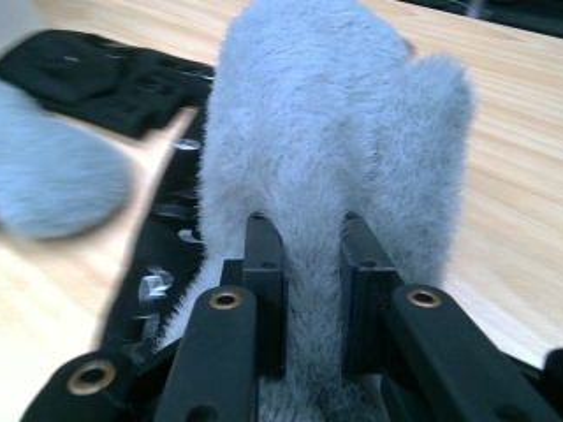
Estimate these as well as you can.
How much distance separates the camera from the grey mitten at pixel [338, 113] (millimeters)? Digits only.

112

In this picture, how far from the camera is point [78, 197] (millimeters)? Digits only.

217

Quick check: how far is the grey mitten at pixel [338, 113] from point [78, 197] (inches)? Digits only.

7

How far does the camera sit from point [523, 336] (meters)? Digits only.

0.18

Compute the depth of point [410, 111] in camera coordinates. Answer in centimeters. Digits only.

11

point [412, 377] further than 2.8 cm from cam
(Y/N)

Y

